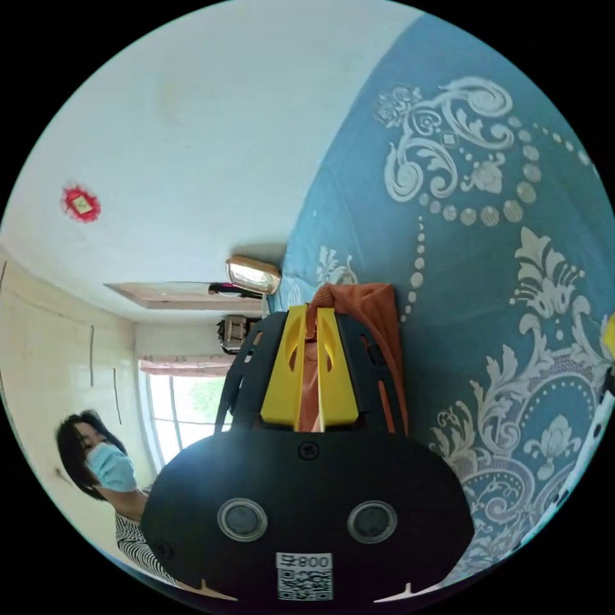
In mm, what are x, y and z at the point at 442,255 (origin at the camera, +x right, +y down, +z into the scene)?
(115, -49, 127)

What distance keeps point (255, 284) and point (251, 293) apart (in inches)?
8.05

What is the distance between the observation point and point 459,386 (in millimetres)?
108

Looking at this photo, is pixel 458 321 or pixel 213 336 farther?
pixel 213 336

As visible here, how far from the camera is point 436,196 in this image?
0.123 meters

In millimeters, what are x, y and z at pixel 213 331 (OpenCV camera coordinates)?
(-1519, 303, 2570)

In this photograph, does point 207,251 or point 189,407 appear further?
point 189,407

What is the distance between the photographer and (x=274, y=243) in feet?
2.489

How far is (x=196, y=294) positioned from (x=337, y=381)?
5.697ft

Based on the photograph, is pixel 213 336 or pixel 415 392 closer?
pixel 415 392

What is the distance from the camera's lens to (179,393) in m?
2.409

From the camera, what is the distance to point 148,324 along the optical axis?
7.386 feet

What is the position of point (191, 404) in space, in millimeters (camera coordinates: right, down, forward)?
(-2022, 1568, 2432)

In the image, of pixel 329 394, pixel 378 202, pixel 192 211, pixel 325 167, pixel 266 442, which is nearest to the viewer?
pixel 266 442

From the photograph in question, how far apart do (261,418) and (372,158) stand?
318mm

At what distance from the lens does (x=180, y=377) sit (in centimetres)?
245.9

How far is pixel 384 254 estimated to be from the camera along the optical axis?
206mm

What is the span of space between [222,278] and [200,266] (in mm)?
220

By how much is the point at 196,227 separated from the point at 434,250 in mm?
751

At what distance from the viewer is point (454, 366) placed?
11.5 cm

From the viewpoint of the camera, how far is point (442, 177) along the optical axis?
11.0cm

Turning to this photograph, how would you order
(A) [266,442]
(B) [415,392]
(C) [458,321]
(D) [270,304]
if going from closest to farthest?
(A) [266,442] → (C) [458,321] → (B) [415,392] → (D) [270,304]

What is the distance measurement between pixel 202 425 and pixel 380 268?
356.0 centimetres
